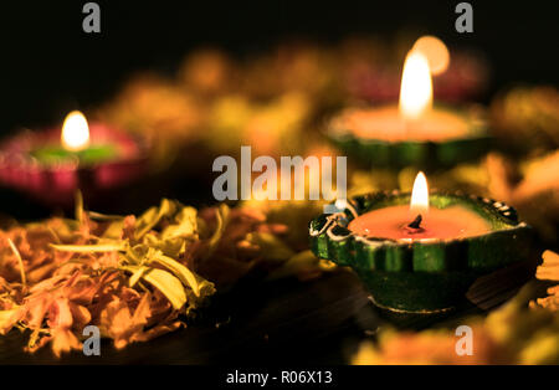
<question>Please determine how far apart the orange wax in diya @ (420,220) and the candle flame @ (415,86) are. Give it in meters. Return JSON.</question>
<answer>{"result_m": 0.126}</answer>
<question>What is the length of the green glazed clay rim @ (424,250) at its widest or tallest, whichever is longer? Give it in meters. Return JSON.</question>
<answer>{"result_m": 0.067}</answer>
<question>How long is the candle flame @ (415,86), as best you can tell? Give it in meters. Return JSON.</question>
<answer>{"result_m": 0.029}</answer>
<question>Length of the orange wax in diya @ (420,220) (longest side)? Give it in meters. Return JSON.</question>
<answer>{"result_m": 0.045}</answer>
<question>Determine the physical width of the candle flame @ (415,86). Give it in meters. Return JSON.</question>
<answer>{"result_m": 0.013}</answer>
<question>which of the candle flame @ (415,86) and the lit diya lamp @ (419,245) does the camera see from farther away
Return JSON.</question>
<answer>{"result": "candle flame"}</answer>
